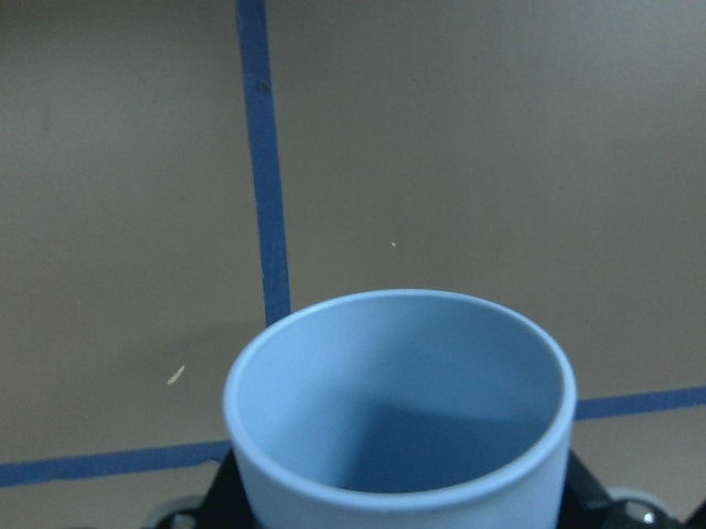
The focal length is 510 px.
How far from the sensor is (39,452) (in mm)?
198

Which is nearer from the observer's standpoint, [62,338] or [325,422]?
[325,422]

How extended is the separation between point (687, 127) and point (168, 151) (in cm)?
20.9

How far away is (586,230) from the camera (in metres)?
0.215

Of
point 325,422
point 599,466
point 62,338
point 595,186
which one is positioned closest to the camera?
point 325,422

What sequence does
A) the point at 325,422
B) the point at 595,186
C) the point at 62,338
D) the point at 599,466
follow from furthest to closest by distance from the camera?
1. the point at 599,466
2. the point at 595,186
3. the point at 62,338
4. the point at 325,422

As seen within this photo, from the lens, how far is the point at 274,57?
0.185m

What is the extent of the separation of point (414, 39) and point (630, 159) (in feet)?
0.337

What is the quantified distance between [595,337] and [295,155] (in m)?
0.151

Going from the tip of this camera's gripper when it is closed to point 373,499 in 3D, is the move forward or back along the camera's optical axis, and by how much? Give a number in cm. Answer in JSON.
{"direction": "back", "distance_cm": 6.7}

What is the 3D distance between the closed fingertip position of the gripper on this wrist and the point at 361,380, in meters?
0.025

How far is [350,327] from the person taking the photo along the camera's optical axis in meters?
0.180

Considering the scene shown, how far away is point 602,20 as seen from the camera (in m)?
0.200

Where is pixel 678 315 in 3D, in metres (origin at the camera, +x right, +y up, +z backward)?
(0.146, -0.022, -0.229)

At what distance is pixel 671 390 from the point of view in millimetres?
236

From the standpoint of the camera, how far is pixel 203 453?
0.682 feet

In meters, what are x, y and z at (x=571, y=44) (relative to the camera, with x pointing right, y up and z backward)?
(0.085, 0.087, -0.200)

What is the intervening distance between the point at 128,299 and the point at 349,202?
9.1 cm

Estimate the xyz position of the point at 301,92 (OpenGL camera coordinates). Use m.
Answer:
(-0.019, 0.064, -0.188)

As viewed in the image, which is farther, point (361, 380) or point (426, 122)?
point (426, 122)

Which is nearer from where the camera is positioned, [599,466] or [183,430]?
[183,430]

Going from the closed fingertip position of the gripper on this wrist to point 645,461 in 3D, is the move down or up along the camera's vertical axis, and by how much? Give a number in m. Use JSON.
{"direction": "down", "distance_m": 0.035}

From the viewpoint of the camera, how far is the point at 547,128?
0.671ft

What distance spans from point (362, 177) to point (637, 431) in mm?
174

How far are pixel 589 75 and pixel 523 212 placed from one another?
0.195ft

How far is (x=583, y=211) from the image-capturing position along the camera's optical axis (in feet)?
0.699

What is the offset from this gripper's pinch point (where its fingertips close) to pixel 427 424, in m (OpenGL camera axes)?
(0.014, 0.001, -0.022)
